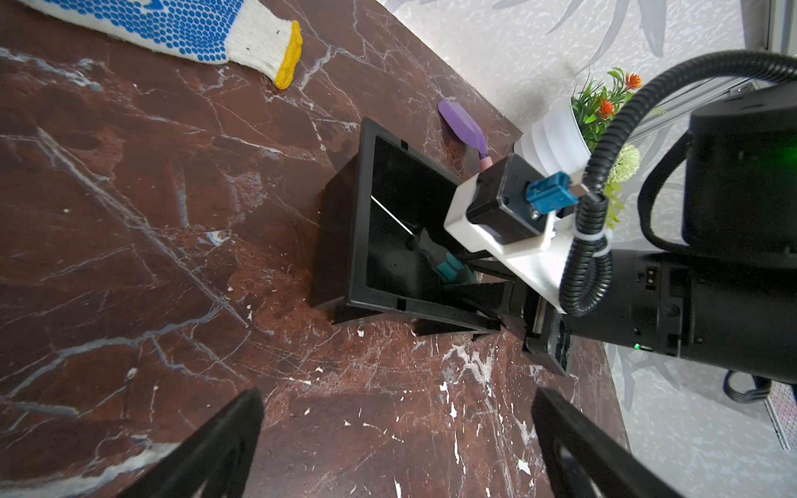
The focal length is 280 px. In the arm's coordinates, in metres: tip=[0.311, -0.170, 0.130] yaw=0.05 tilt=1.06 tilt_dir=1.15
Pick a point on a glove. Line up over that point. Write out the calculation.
Glove: pixel (214, 32)
Where the gripper would land: (274, 397)
Offset right in the image ≈ -0.090 m
Offset up in the image ≈ 0.237 m
Image right, in the arm's axes = (cos(yaw), sin(yaw)) = (cos(0.05), sin(0.05)) = (0.999, 0.050)
Image up, in the arm's axes = (-sin(yaw), cos(yaw)) = (-0.050, 0.999)
Move = offset right · image right + offset up · image up = -0.090 · (0.999, 0.050) + 0.237 · (-0.050, 0.999) = (-0.102, 0.232) m
Goal = tip + move = (0.311, -0.170) + (-0.102, 0.232) = (0.209, 0.062) m
Distance to move = √((-0.102)² + 0.232²) = 0.253 m
Lined up before the move (within 0.02 m)? 0.253 ≥ 0.02, so no
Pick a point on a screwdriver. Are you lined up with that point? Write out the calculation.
Screwdriver: pixel (452, 270)
Where the gripper would land: (274, 397)
Offset right in the image ≈ 0.124 m
Offset up in the image ≈ 0.094 m
Image right, in the arm's axes = (cos(yaw), sin(yaw)) = (cos(0.05), sin(0.05)) = (0.999, 0.050)
Image up, in the arm's axes = (-sin(yaw), cos(yaw)) = (-0.050, 0.999)
Move = offset right · image right + offset up · image up = 0.124 · (0.999, 0.050) + 0.094 · (-0.050, 0.999) = (0.119, 0.100) m
Goal = tip + move = (0.311, -0.170) + (0.119, 0.100) = (0.430, -0.070) m
Distance to move = √(0.119² + 0.100²) = 0.155 m
Lined up (within 0.02 m)? 0.155 ≥ 0.02, so no
